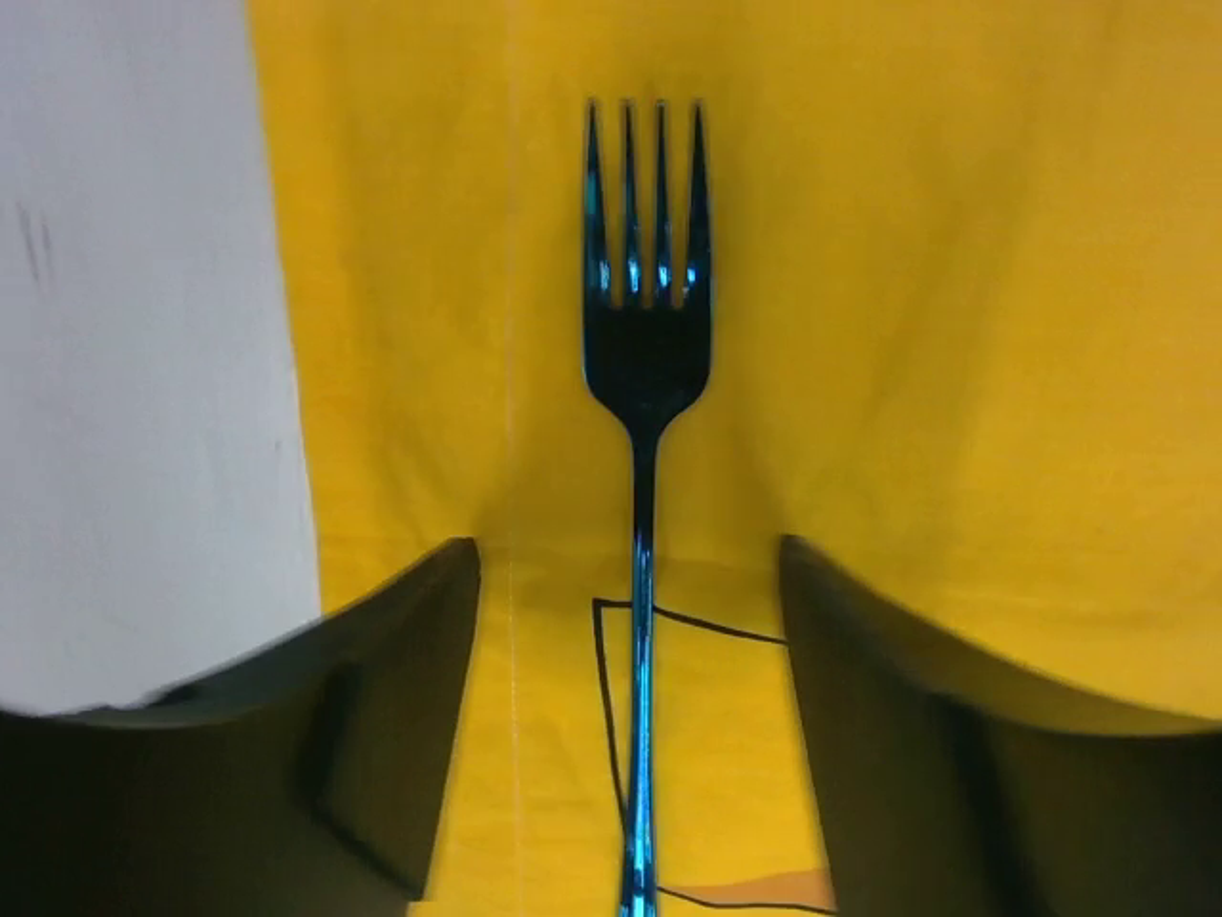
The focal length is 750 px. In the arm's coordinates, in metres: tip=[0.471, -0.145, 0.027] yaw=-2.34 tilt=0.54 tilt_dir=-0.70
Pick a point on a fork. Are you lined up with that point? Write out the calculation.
Fork: at (644, 383)
Spot straight below the gripper: (626, 547)
Error right in the picture: about 0.004 m
Error up in the picture: about 0.035 m
Picture right, in the arm's axes = (cos(yaw), sin(yaw)) = (cos(-2.34), sin(-2.34)) = (-0.696, -0.718)
Picture up, in the arm's axes = (-sin(yaw), cos(yaw)) = (0.718, -0.696)
Move = error right * picture right + error up * picture up = 0.004 * (-0.696, -0.718) + 0.035 * (0.718, -0.696) = (0.022, -0.027) m
New position = tip + move = (0.471, -0.145) + (0.022, -0.027) = (0.493, -0.172) m
Length of the move = sqrt(0.022^2 + (-0.027)^2) = 0.035 m
Lined up (within 0.02 m)? 0.035 >= 0.02, so no
